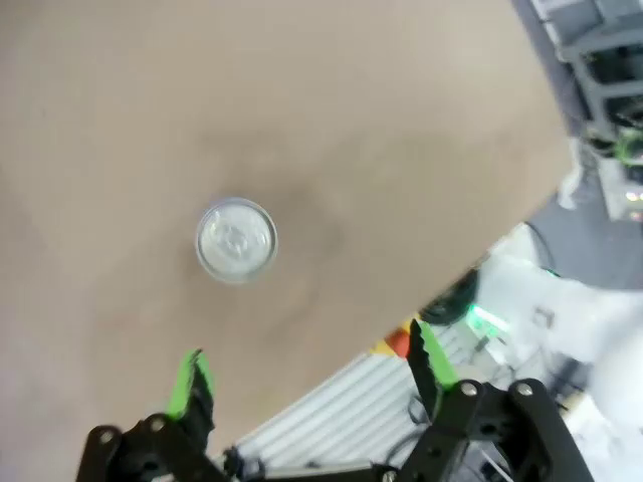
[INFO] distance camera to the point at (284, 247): 14.8 inches.
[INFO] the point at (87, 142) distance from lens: 11.7 inches.
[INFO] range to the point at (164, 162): 12.8 inches.
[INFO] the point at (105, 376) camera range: 13.1 inches.
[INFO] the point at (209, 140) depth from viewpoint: 13.2 inches.
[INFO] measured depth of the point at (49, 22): 10.0 inches.
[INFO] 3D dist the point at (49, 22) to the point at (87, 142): 6.1 inches.
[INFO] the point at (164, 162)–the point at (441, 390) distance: 12.5 inches.
